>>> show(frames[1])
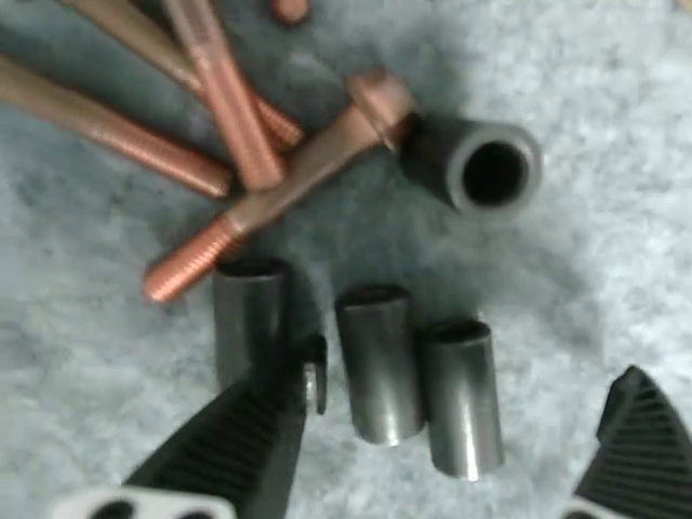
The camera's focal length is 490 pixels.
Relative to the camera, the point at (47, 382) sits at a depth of 12.4 cm.
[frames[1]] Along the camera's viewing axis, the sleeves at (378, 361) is 11.1 cm out.
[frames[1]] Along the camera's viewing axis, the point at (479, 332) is 11.4 cm out.
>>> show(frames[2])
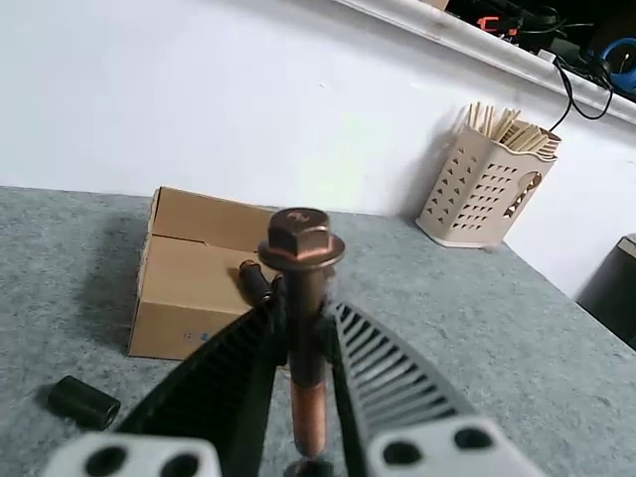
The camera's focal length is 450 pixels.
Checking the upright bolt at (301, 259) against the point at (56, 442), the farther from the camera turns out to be the point at (56, 442).
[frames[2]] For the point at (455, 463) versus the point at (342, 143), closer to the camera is the point at (455, 463).
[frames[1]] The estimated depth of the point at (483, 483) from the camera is 13.0 cm.
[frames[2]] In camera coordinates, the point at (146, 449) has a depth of 7.4 cm.
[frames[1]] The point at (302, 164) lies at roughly 10.8 cm from the camera.
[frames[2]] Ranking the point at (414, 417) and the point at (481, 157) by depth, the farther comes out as the point at (481, 157).
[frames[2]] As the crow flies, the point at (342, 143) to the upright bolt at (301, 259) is 45.3 cm.
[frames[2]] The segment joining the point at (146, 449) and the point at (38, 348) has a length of 24.4 cm.
